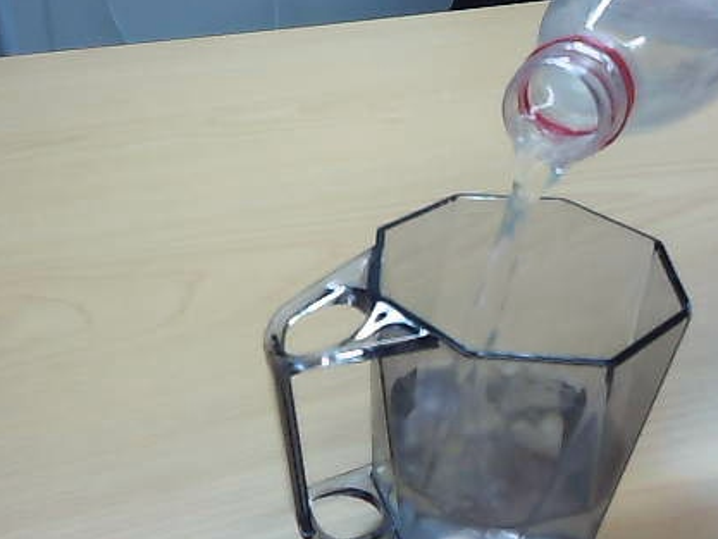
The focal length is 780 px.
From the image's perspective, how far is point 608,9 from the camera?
213 millimetres

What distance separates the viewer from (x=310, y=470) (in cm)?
27.9

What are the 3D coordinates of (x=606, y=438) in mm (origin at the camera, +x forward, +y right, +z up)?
(193, 61, -41)

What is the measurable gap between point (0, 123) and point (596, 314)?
449 mm

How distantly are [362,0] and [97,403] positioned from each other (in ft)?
5.742

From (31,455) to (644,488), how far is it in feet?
0.721

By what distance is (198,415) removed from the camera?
301 millimetres

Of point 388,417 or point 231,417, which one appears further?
point 231,417

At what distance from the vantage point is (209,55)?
65.0 cm

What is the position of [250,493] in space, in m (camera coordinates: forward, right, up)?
(0.270, -0.038, -0.078)

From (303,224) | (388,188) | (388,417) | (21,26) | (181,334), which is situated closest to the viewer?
(388,417)

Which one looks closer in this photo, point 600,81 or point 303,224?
point 600,81

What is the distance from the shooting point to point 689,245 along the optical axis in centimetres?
41.1

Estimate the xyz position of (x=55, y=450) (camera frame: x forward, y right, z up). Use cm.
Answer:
(28.4, -11.2, -6.7)

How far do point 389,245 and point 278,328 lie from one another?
0.132 feet

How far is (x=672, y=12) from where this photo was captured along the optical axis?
210 mm

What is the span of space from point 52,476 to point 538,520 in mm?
170

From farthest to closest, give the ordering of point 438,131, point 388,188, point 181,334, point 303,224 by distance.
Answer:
point 438,131 → point 388,188 → point 303,224 → point 181,334

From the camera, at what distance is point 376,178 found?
472mm

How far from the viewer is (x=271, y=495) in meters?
0.269

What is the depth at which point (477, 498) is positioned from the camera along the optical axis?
20.7 centimetres

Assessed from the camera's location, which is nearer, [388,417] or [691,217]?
[388,417]

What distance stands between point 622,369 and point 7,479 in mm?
214
